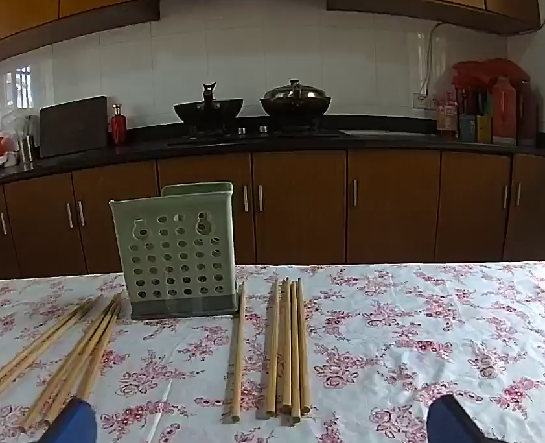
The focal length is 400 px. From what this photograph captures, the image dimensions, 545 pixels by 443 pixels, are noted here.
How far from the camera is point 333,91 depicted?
2.023m

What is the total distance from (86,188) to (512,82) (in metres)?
2.090

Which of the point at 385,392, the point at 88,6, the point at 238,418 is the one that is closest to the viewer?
the point at 238,418

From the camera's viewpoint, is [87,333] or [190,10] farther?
[190,10]

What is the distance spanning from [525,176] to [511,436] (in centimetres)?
171.9

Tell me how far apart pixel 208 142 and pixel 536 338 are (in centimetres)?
140.6

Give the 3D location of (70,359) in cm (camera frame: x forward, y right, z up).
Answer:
(34.3, -20.2, -13.1)

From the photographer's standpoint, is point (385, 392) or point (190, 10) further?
point (190, 10)

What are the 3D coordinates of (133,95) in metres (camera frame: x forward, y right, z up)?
(1.978, -0.726, 0.696)

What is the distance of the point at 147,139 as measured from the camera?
201.3cm

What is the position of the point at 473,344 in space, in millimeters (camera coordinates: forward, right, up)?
(357, 208, -118)

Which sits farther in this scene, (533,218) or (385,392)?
(533,218)

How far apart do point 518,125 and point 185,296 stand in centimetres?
196.5

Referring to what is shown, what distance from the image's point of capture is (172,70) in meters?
1.960

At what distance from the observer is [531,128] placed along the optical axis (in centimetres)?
172.8

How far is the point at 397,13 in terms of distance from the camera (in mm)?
1879

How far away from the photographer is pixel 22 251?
61.83 inches

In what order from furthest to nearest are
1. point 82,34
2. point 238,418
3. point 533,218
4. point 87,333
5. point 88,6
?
point 82,34 → point 533,218 → point 88,6 → point 87,333 → point 238,418

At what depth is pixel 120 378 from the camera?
32.1cm

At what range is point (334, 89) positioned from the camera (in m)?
2.022

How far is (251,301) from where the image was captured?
18.68 inches

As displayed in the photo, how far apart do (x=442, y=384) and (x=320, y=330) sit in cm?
14.5

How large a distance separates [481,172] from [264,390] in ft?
5.286
